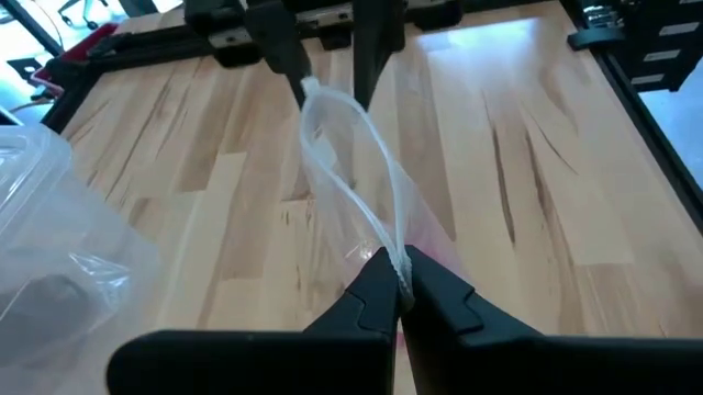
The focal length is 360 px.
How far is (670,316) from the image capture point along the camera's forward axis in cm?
25.0

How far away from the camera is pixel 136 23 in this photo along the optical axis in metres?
0.664

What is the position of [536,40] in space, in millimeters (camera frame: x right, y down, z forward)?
(228, -202, 441)

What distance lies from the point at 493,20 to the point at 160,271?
51.3 centimetres

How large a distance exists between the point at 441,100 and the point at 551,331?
0.267 m

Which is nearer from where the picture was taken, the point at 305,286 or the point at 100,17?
the point at 305,286

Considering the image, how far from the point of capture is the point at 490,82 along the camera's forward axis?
16.28 inches

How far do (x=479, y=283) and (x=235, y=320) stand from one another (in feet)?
0.680

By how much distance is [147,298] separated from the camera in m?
0.332

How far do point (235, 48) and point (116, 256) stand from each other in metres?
0.211

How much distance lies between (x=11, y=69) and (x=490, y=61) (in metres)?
3.353

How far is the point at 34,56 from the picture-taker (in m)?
2.425

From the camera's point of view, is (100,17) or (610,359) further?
(100,17)

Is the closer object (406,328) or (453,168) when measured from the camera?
(406,328)

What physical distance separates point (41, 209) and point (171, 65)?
0.423 metres

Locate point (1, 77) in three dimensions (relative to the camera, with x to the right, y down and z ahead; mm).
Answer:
(-2426, -851, 2423)

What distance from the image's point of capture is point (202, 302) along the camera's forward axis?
32.0 cm

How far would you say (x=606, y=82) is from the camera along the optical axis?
1.247 feet

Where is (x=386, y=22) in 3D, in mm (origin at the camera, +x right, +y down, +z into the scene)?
(20, -115, 227)

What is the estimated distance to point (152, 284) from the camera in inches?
13.36

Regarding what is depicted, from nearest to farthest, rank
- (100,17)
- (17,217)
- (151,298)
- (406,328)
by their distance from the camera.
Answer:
(406,328) → (17,217) → (151,298) → (100,17)

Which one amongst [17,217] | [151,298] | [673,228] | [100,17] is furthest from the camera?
[100,17]

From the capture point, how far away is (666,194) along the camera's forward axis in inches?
11.77
